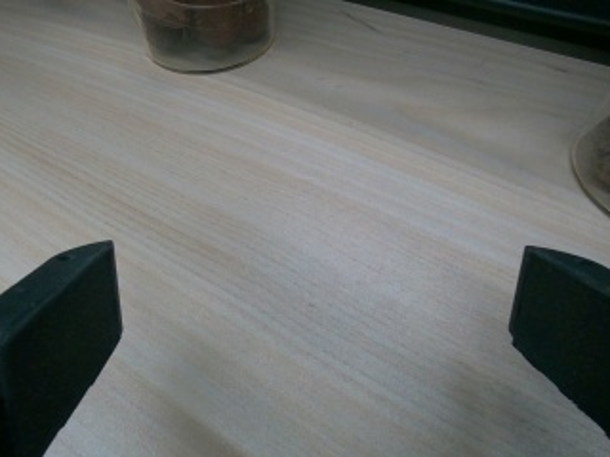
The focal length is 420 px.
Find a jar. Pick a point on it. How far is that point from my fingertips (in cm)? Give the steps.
Where the fingertips would meet: at (308, 252), depth ≈ 11.2 cm
Jar: at (206, 35), depth ≈ 18.0 cm
Forward = object depth - fingertip depth = 18.0 - 11.2 = 6.8 cm
Right of the fingertips ≈ -3.9 cm
Down from the fingertips ≈ -9.1 cm
Total distance = √(forward² + right² + down²) = √(6.8² + (-3.9)² + (-9.1)²) = 12.0 cm
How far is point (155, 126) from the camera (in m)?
0.172
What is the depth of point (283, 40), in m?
0.205
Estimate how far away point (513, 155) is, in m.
0.153
